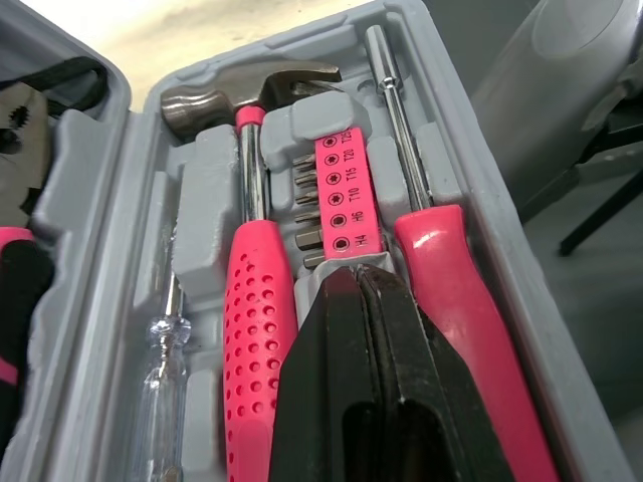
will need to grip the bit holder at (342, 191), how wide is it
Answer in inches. About 0.6 in, judging by the image.
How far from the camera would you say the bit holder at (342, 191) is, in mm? Roughly 117 mm.
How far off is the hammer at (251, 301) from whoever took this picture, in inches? Roughly 4.1 in from the viewpoint.
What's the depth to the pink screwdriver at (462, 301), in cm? Close to 9.4 cm.
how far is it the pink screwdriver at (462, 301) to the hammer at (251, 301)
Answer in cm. I'd say 5.3 cm.
